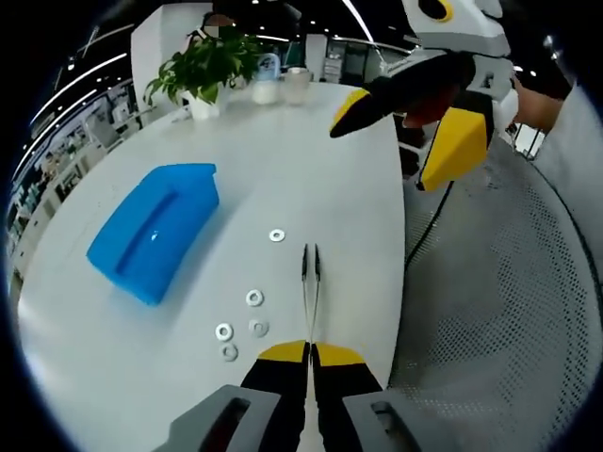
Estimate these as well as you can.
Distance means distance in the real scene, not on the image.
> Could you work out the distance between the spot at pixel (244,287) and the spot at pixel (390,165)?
31.7cm
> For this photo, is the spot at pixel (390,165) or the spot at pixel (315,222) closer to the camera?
the spot at pixel (315,222)
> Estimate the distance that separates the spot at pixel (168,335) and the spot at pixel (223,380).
6.9cm
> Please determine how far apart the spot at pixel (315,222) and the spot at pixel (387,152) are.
26.6cm
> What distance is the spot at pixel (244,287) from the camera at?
17.4cm
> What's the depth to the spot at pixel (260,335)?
14.8cm
